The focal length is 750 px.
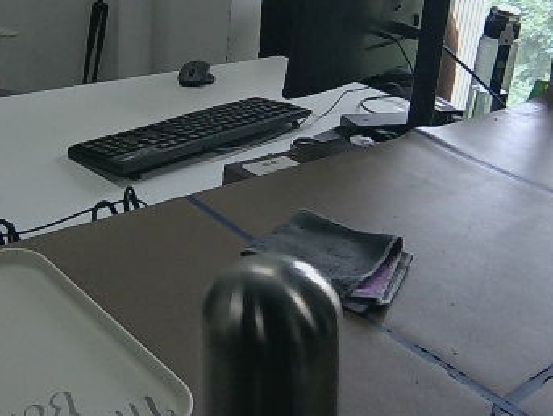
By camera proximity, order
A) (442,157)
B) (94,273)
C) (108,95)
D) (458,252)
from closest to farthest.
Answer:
(94,273), (458,252), (442,157), (108,95)

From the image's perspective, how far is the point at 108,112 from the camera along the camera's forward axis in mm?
1349

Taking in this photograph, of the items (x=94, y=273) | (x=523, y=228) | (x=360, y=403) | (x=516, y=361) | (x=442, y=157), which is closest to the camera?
(x=360, y=403)

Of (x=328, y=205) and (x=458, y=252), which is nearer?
(x=458, y=252)

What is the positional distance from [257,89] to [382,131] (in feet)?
1.149

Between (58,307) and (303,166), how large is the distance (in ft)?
1.364

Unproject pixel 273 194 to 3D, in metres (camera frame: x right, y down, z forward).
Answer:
(-0.004, -0.016, 0.862)

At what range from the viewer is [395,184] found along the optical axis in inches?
36.29

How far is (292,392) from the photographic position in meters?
0.123

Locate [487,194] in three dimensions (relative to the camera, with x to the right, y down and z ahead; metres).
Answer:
(0.252, -0.018, 0.925)

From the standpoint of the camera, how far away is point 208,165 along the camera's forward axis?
1165mm

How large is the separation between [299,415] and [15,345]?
0.488 metres

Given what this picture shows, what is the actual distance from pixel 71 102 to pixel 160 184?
40.7 cm

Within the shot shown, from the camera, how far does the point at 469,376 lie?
0.599m

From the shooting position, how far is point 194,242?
2.433ft

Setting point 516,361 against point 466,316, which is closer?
point 516,361

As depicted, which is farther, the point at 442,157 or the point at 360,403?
the point at 442,157

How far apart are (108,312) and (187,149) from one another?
1.922 ft

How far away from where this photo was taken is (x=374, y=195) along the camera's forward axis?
2.908 ft

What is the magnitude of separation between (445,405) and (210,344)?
47.1cm

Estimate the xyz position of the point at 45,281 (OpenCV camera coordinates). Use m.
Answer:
(-0.200, 0.064, 0.644)

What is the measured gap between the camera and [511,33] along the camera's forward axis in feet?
4.371

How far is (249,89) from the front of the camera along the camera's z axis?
1564mm
